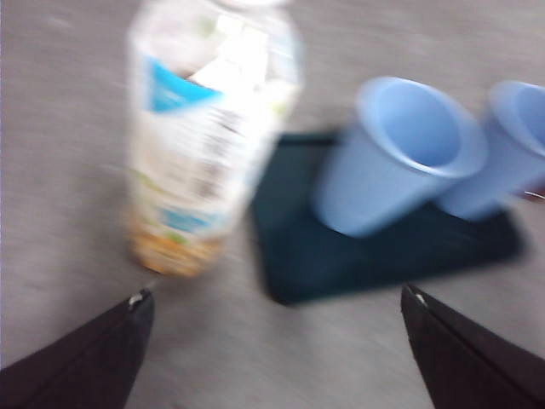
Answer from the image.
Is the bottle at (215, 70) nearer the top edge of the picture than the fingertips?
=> Yes.
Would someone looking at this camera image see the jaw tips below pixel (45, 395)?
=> No.
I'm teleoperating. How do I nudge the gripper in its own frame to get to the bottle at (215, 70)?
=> Left 24 millimetres, then up 68 millimetres, then forward 40 millimetres.
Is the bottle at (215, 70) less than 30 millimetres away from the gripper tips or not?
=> No.
